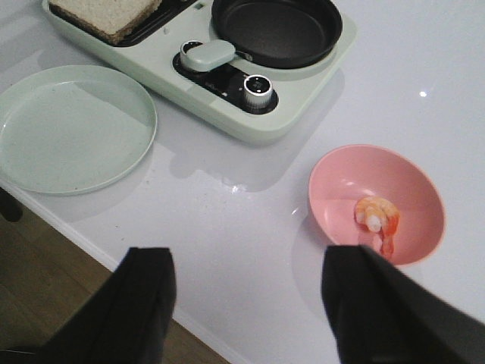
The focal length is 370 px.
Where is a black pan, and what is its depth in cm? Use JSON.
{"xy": [275, 33], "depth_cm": 48.3}
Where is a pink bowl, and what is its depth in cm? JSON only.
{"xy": [354, 172], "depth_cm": 40.9}
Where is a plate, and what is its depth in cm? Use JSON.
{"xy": [78, 124], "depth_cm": 43.8}
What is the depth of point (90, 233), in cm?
37.7
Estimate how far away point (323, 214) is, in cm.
39.6
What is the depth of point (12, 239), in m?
1.16
